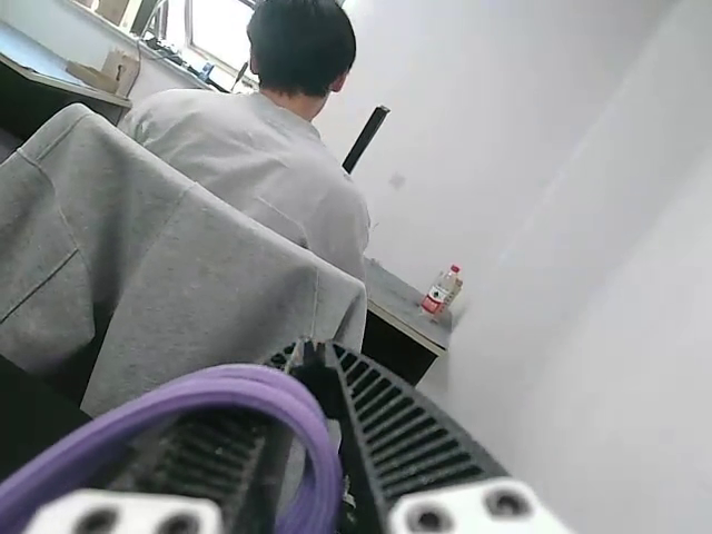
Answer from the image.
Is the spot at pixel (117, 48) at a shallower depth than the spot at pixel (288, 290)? no
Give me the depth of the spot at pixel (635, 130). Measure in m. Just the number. 1.68
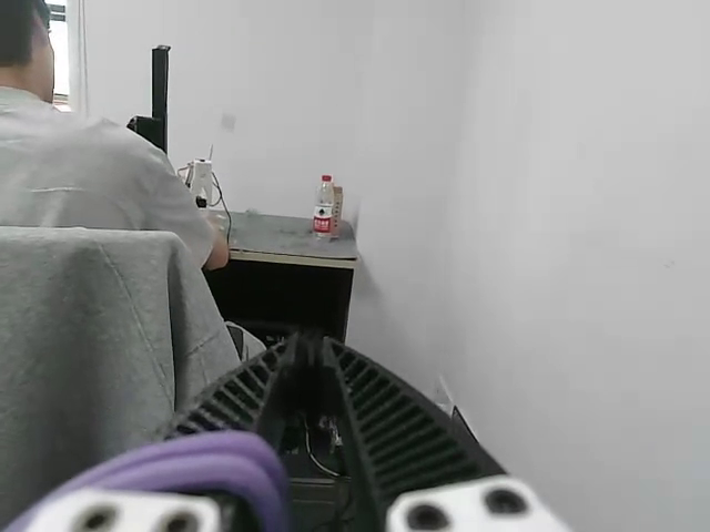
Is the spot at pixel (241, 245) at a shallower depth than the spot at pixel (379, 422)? no
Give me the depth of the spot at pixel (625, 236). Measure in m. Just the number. 0.66
